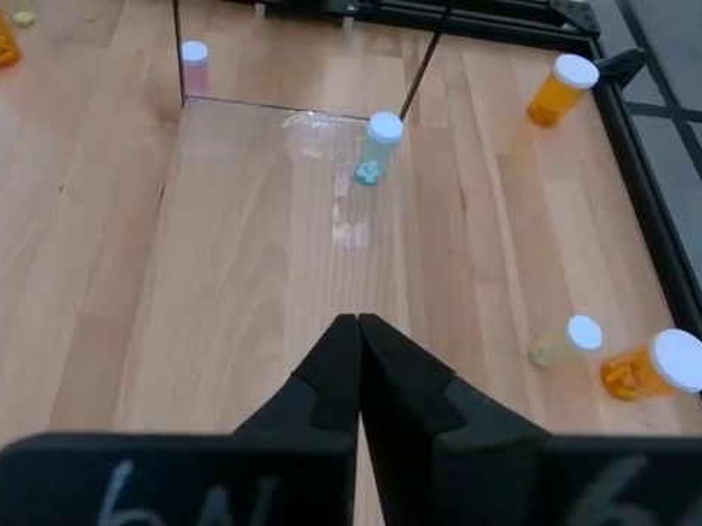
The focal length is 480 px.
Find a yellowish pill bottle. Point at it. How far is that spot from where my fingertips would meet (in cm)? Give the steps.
Where the fingertips would meet: pixel (351, 345), depth ≈ 10.9 cm
Yellowish pill bottle: pixel (572, 79), depth ≈ 48.9 cm
Ahead = object depth - fingertip depth = 48.9 - 10.9 = 38.0 cm
Right of the fingertips ≈ 26.6 cm
Down from the fingertips ≈ -21.0 cm
Straight-line distance = sqrt(ahead^2 + right^2 + down^2) = sqrt(38.0^2 + 26.6^2 + (-21.0)^2) = 50.9 cm
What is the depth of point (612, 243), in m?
0.478
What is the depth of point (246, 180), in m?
0.397
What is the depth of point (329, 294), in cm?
35.8
